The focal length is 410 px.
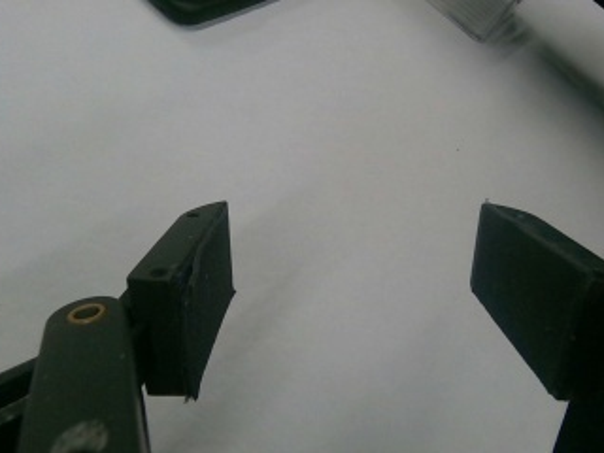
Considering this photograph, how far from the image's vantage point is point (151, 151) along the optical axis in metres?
0.17

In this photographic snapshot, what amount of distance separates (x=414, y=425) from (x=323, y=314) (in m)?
0.05

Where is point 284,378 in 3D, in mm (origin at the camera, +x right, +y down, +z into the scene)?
(-6, 55, 149)

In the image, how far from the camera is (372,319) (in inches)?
6.75

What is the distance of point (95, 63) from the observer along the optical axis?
187 millimetres

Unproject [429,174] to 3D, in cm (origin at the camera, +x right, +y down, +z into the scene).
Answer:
(7.0, -2.9, 22.4)

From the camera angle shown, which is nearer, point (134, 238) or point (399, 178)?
point (134, 238)

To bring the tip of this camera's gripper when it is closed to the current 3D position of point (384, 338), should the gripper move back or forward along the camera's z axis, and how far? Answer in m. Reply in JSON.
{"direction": "forward", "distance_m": 0.057}

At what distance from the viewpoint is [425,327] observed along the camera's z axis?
0.583 feet

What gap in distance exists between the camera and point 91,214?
0.15m

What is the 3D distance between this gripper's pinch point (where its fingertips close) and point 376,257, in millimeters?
80

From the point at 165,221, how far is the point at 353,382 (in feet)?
0.32

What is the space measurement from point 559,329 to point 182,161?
15.1 cm

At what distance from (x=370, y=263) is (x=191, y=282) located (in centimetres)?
12.0

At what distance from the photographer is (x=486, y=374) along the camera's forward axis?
176 mm

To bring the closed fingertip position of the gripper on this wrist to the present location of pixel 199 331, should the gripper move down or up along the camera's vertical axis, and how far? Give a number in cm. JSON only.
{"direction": "down", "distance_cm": 1.8}

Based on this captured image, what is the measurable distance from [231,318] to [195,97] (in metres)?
0.11

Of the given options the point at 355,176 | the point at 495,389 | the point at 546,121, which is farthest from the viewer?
the point at 546,121

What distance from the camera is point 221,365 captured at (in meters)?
0.14

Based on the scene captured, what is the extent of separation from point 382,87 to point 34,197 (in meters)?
0.19

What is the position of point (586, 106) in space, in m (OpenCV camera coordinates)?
(0.229, -0.097, 0.322)

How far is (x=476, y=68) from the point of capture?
293 mm

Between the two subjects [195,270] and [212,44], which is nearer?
[195,270]

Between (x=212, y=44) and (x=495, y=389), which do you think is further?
(x=212, y=44)

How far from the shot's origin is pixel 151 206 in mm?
163

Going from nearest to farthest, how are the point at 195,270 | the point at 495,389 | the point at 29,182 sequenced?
the point at 195,270 → the point at 29,182 → the point at 495,389

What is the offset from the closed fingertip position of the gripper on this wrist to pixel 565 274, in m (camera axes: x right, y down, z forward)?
(0.036, 0.007, -0.038)
